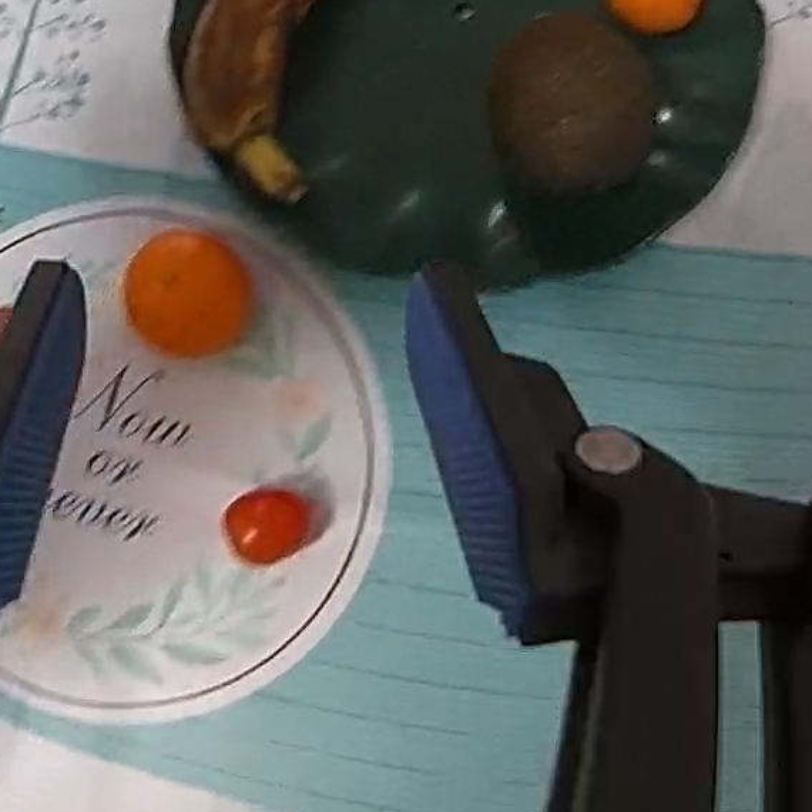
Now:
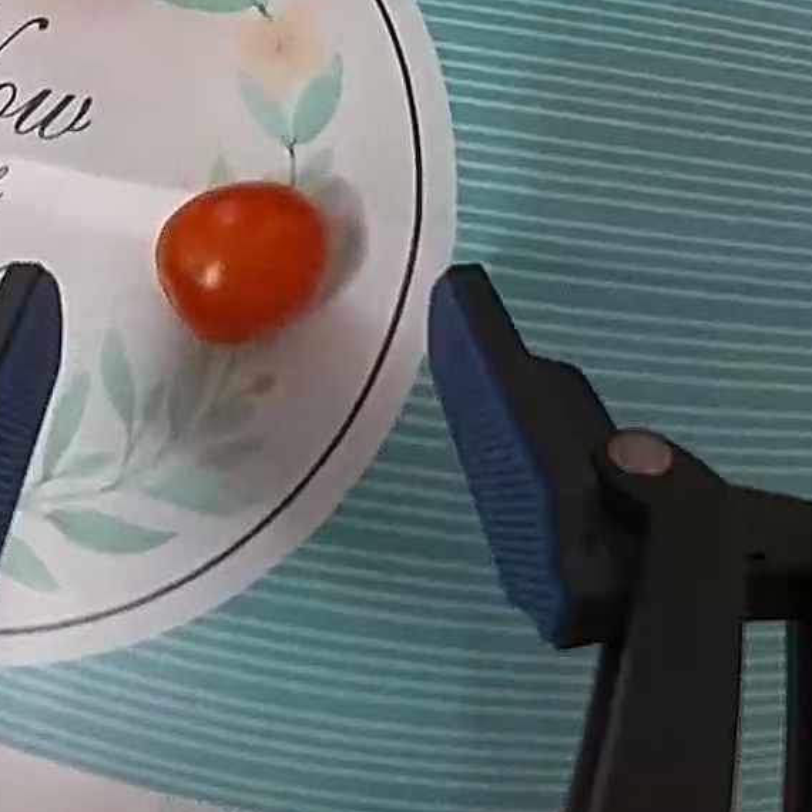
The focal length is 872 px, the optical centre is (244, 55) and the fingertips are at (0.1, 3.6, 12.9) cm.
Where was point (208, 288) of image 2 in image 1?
[248, 542]
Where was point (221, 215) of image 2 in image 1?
[256, 506]
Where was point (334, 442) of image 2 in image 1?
[315, 612]
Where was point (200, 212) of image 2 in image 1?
[245, 504]
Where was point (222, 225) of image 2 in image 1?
[257, 511]
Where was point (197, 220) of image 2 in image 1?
[243, 508]
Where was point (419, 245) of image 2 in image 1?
[366, 518]
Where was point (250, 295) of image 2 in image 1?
[270, 544]
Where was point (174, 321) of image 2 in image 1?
[230, 553]
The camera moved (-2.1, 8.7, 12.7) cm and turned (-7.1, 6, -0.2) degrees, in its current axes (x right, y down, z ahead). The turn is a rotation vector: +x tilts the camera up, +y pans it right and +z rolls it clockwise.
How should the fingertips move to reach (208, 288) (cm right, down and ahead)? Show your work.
Same point in image 1: (248, 542)
Lens distortion: too large to triangulate
Estimated depth: about 13.8 cm
Right of the camera = (x - centre x) * depth / focal length = (208 - 244) * 13.8 / 872 = -0.6 cm
Down from the camera = (y - centre y) * depth / focal length = (288 - 55) * 13.8 / 872 = 3.7 cm
From the fingertips = (right, down, depth) - fingertips = (-0.6, 3.7, 13.8) - (0.1, 3.6, 12.9) = (-0.7, 0.1, 0.9) cm
Between the fingers? maybe
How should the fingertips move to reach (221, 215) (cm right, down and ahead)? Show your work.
Same point in image 1: (256, 506)
Lens distortion: too large to triangulate
Estimated depth: about 14.1 cm
Right of the camera = (x - centre x) * depth / focal length = (221 - 244) * 14.1 / 872 = -0.4 cm
Down from the camera = (y - centre y) * depth / focal length = (215 - 55) * 14.1 / 872 = 2.6 cm
From the fingertips = (right, down, depth) - fingertips = (-0.4, 2.6, 14.1) - (0.1, 3.6, 12.9) = (-0.5, -1.0, 1.2) cm
Between the fingers? maybe
